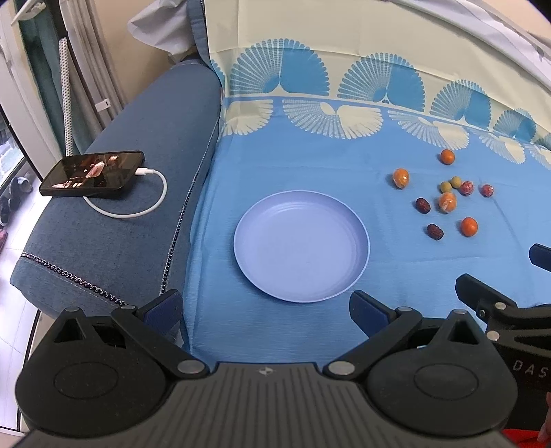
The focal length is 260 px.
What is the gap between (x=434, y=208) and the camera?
426 mm

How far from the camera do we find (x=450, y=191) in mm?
435

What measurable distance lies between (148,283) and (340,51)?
685 millimetres

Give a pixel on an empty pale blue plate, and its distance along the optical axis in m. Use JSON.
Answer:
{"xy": [301, 246], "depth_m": 0.392}

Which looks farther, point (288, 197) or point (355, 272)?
point (288, 197)

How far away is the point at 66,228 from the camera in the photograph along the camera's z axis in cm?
23.1

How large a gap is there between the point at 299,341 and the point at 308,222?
193 millimetres

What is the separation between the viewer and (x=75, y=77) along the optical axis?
0.510 metres

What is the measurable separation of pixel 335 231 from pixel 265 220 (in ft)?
0.375

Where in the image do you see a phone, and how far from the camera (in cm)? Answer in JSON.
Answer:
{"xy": [92, 173], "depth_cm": 27.1}

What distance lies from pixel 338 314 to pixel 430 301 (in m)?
0.150

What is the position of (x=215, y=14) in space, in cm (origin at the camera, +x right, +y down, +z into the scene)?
(-13.9, -56.9, 48.9)

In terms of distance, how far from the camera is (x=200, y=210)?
441 mm

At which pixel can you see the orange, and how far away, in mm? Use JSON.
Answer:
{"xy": [468, 226], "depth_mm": 369}

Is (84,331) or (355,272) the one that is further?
(355,272)

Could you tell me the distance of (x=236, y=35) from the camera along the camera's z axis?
523mm

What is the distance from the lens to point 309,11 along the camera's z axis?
473 mm

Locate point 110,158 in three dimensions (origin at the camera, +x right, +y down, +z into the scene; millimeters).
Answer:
(-215, -97, 292)

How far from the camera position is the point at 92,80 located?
552mm

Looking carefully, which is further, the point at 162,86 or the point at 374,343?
the point at 162,86

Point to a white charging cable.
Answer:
[134, 215]
